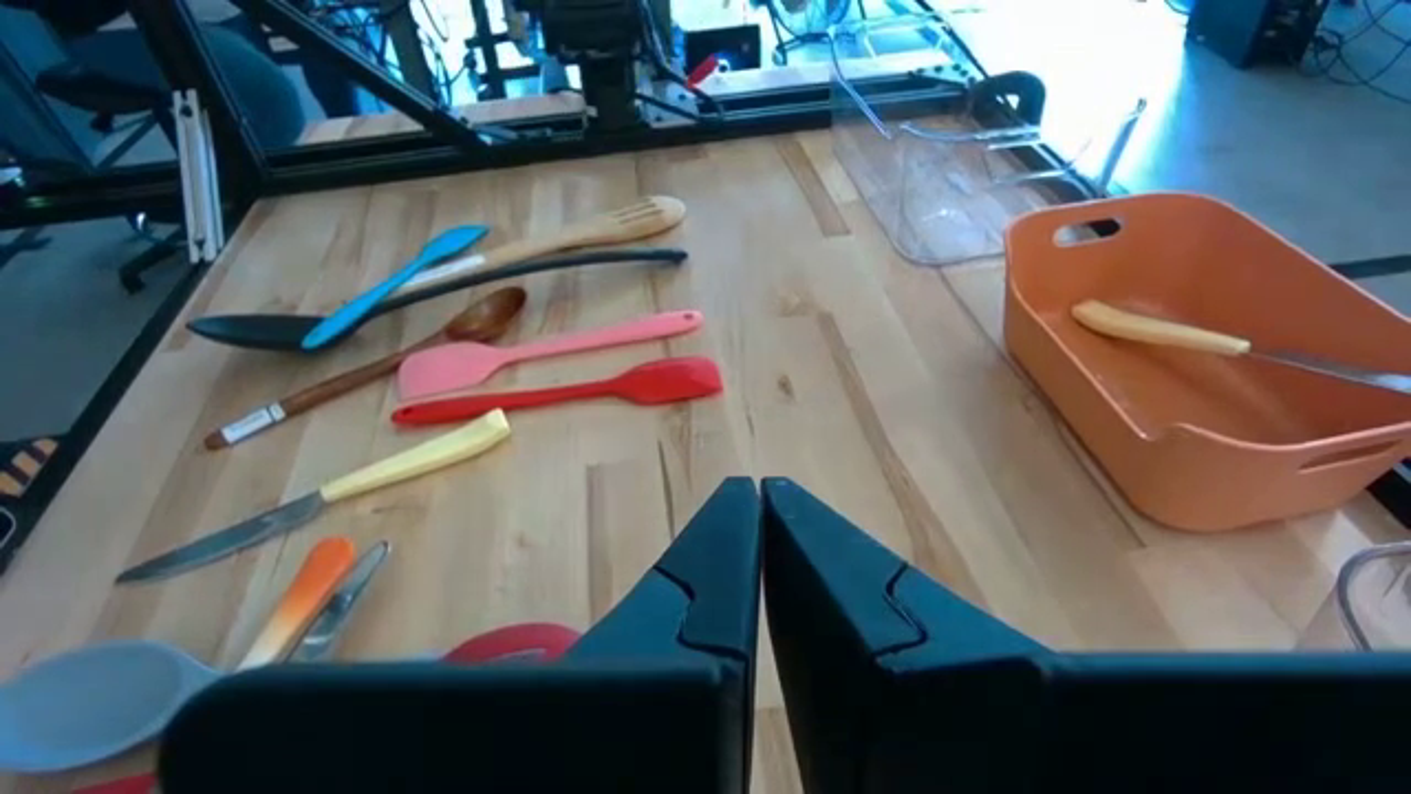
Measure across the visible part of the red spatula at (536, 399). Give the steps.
Real size ≈ 20.6 cm
Endpoints: (393, 420), (718, 374)
Size in the image = √((718 − 393)² + (420 − 374)²) = 328 px
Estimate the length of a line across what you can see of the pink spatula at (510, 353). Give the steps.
Real size ≈ 20.8 cm
Endpoints: (398, 379), (699, 312)
Size in the image = √((699 − 398)² + (379 − 312)²) = 308 px
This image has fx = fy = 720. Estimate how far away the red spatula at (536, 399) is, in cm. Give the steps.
Depth = focal length × real size / size in the image = 720 × 20.6 / 328 = 45.2 cm
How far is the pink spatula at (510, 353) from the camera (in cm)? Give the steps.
Depth = focal length × real size / size in the image = 720 × 20.8 / 308 = 48.6 cm
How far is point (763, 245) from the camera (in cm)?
57.6
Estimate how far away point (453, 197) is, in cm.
67.4
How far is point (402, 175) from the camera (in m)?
0.711
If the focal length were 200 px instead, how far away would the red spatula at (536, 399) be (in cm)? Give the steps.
Depth = focal length × real size / size in the image = 200 × 20.6 / 328 = 12.6 cm
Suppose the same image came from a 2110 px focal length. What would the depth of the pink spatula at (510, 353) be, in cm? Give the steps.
Depth = focal length × real size / size in the image = 2110 × 20.8 / 308 = 142.5 cm
